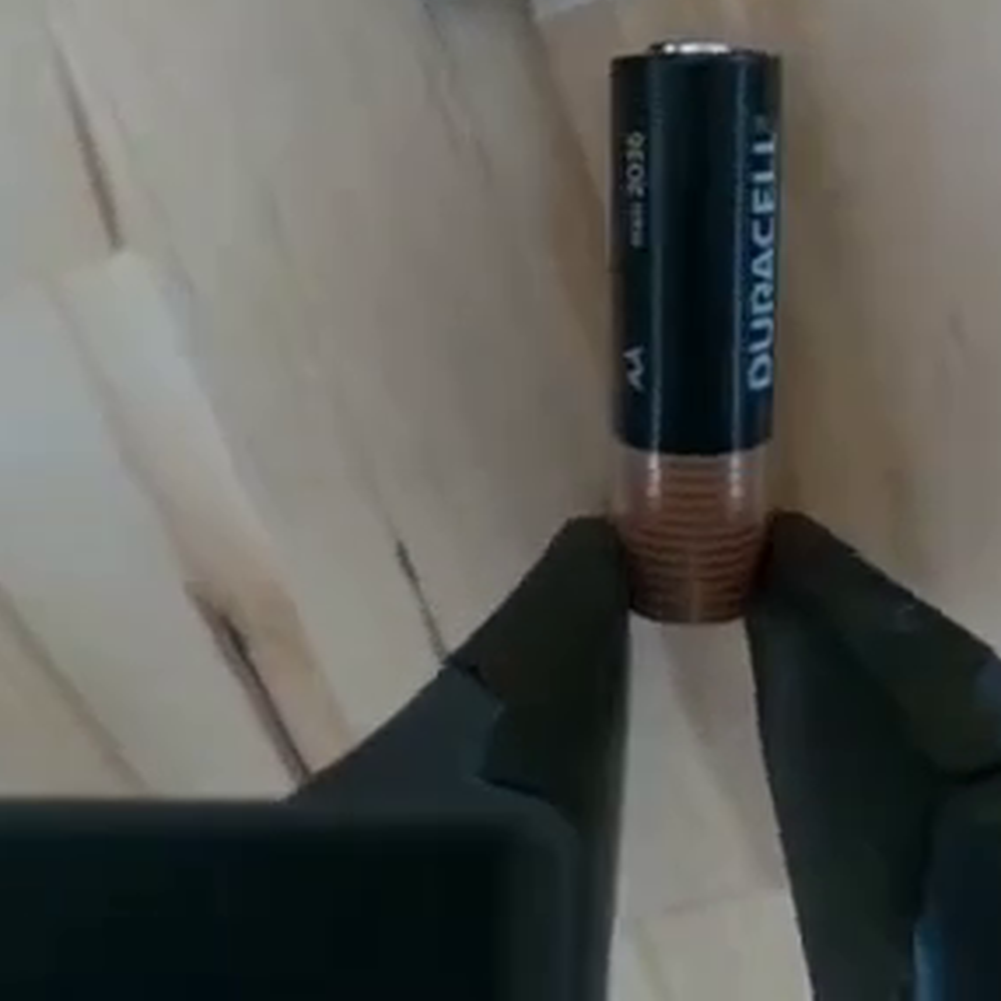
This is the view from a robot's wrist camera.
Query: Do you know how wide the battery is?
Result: about 0.4in
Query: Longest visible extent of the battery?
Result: about 1.6in
